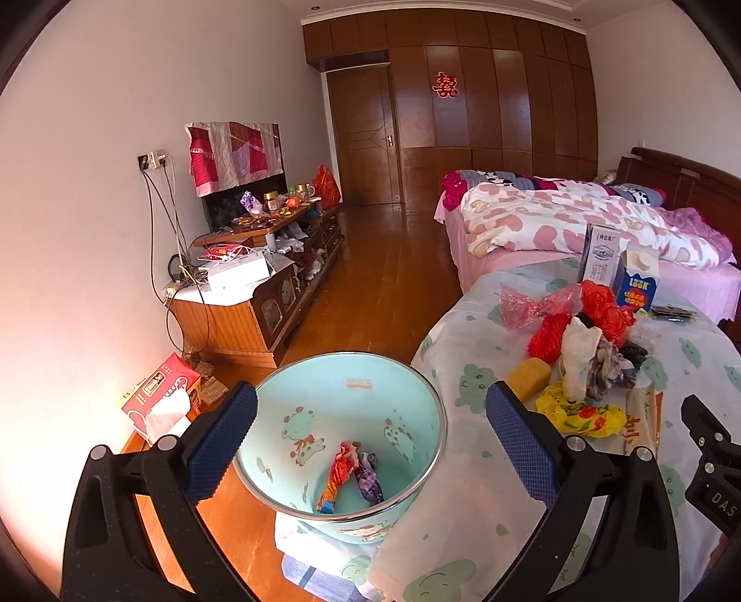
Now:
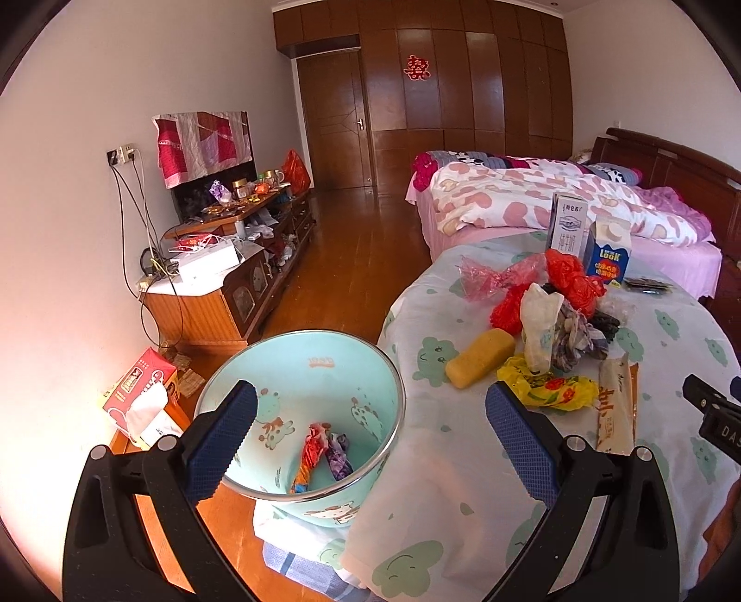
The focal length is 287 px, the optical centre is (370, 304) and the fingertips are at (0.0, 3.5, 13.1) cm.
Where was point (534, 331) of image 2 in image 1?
[574, 363]
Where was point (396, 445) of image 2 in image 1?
[436, 469]
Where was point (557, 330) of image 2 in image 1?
[591, 361]
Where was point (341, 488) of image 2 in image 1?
[384, 510]
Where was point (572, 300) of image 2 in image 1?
[605, 331]
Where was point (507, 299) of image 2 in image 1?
[544, 328]
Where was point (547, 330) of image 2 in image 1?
[586, 363]
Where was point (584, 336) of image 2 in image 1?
[615, 367]
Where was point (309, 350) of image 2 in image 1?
[347, 371]
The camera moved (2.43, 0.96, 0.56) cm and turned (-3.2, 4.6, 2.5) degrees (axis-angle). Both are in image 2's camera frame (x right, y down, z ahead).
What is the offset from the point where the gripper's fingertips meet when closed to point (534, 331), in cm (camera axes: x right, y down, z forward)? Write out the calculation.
Same point in image 1: (574, 363)
Lens distortion: too large to triangulate
Depth: about 19.0 cm
Right of the camera: about 12.3 cm
Down from the camera: about 2.0 cm
From the fingertips = (right, down, depth) - fingertips = (12.3, 2.0, 19.0) - (0.0, 3.5, 13.1) = (12.3, -1.5, 5.9) cm
Would the fingertips close on that exact spot? no
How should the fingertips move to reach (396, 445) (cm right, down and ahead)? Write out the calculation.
Same point in image 1: (436, 469)
Lens distortion: too large to triangulate
Depth: about 21.8 cm
Right of the camera: about 2.1 cm
Down from the camera: about 11.8 cm
From the fingertips = (right, down, depth) - fingertips = (2.1, 11.8, 21.8) - (0.0, 3.5, 13.1) = (2.1, 8.3, 8.7) cm
Would the fingertips close on that exact spot? no
